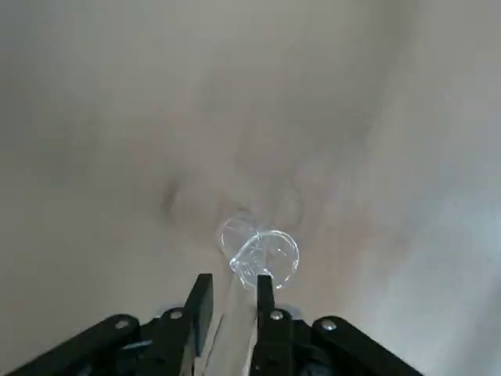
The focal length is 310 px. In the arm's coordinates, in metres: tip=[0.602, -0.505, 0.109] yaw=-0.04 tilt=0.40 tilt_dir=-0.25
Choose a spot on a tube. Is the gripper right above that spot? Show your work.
Tube: pixel (232, 329)
Spot straight below the gripper: (196, 230)
Offset right in the picture ≈ 0.031 m
Offset up in the picture ≈ -0.107 m
Picture right, in the arm's axes = (cos(yaw), sin(yaw)) = (cos(-0.04), sin(-0.04)) = (0.999, -0.040)
Picture up, in the arm's axes = (-sin(yaw), cos(yaw)) = (0.040, 0.999)
Move = offset right × picture right + offset up × picture up = 0.031 × (0.999, -0.040) + (-0.107) × (0.040, 0.999) = (0.027, -0.108) m
Goal = tip + move = (0.602, -0.505) + (0.027, -0.108) = (0.629, -0.613) m
Length of the move = √(0.027² + (-0.108)²) = 0.111 m
Lined up (within 0.02 m)? 0.111 ≥ 0.02, so no
